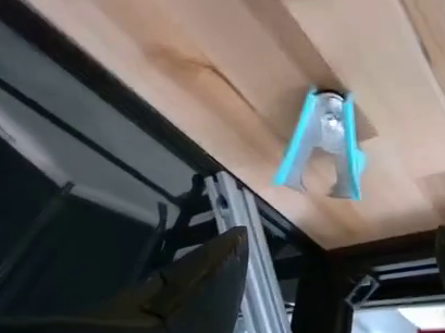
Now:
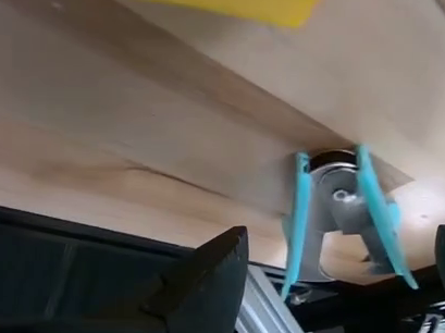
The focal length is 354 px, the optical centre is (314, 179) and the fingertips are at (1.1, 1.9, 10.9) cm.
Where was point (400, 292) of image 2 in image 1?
[351, 257]
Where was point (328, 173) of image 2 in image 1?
[324, 99]
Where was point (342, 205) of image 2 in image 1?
[328, 128]
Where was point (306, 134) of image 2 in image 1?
[319, 72]
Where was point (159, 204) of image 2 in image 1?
[210, 104]
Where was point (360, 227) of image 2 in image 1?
[335, 150]
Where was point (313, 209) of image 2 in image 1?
[309, 128]
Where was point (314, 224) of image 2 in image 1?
[307, 142]
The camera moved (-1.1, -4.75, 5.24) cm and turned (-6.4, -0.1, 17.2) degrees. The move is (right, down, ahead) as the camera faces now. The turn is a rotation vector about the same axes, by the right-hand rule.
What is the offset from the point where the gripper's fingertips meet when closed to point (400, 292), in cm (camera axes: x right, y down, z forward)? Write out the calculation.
In image 1: (351, 257)
Lens distortion: small
With the camera's turn undone = (351, 257) rotated by (6.4, 0.1, -17.2) degrees = (366, 203)
Shift in y = 203 − 292 = -89 px
Pixels from centre = 203 − 179 = 24 px
Depth = (focal length × move down − pixels from centre × move ahead) ÷ shift = (354 × (-4.75) − 24 × 5.24) ÷ (-89) = (-1681.5 − 125.76) ÷ (-89) = -1807.26 ÷ (-89) = 20.3 cm
Right of the camera = (x − centre x) × depth ÷ focal length = (400 − 314) × 20.3 ÷ 354 = 4.9 cm
Down from the camera = (y − centre y) × depth ÷ focal length = (292 − 179) × 20.3 ÷ 354 = 6.5 cm
From the fingertips = (right, down, depth) − fingertips = (4.9, 6.5, 20.3) − (1.1, 1.9, 10.9) = (3.8, 4.6, 9.4) cm
Between the fingers? no
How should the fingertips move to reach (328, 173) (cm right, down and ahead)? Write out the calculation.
In image 1: (324, 99)
Lens distortion: small
With the camera's turn undone = (324, 99) rotated by (6.4, 0.1, -17.2) degrees = (294, 57)
Shift in y = 57 − 173 = -116 px
Pixels from centre = 57 − 179 = -122 px
Depth = (focal length × move down − pixels from centre × move ahead) ÷ shift = (354 × (-4.75) − (-122) × 5.24) ÷ (-116) = (-1681.5 − (-639.28)) ÷ (-116) = -1042.22 ÷ (-116) = 9.0 cm
Right of the camera = (x − centre x) × depth ÷ focal length = (328 − 314) × 9.0 ÷ 354 = 0.4 cm
Down from the camera = (y − centre y) × depth ÷ focal length = (173 − 179) × 9.0 ÷ 354 = -0.2 cm
From the fingertips = (right, down, depth) − fingertips = (0.4, -0.2, 9.0) − (1.1, 1.9, 10.9) = (-0.7, -2.1, -1.9) cm
Between the fingers? no
